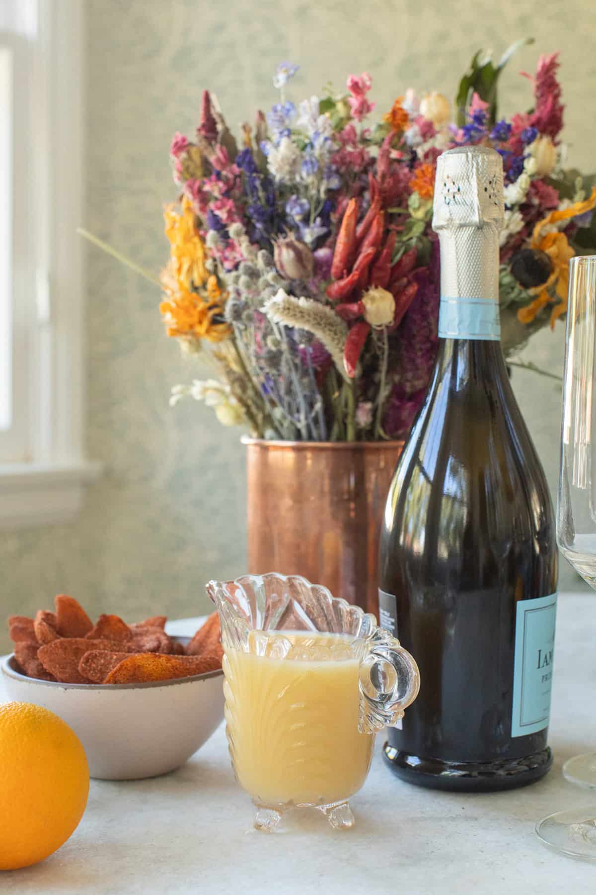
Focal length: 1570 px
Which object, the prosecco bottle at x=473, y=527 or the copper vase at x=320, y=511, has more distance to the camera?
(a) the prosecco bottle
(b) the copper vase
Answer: (b) the copper vase
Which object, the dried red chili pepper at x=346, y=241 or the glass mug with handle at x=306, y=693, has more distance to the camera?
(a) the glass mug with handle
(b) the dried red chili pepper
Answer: (b) the dried red chili pepper
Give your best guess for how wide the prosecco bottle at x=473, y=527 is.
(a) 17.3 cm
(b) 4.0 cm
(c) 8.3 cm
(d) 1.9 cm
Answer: (c) 8.3 cm
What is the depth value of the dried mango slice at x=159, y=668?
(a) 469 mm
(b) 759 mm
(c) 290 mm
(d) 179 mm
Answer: (b) 759 mm
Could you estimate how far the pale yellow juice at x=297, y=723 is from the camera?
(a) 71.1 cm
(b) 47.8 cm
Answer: (a) 71.1 cm
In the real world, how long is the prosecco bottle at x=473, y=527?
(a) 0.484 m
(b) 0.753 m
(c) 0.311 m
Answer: (c) 0.311 m
